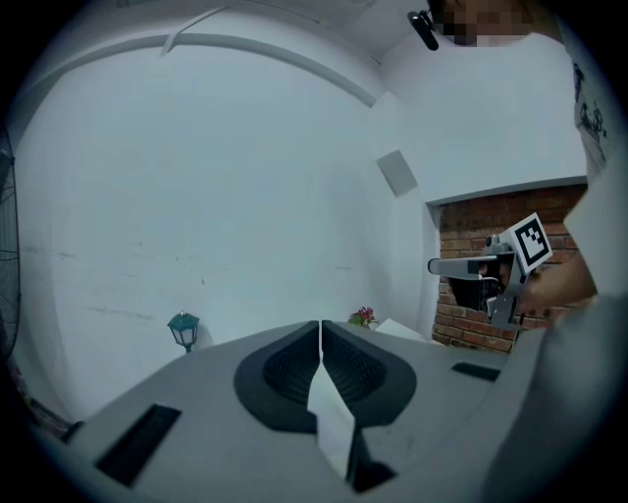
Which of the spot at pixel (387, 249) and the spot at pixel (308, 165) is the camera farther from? the spot at pixel (387, 249)
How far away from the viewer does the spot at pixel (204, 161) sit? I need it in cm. About 34.4 centimetres from the camera.
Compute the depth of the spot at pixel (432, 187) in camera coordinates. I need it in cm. It's about 62.4 centimetres away.
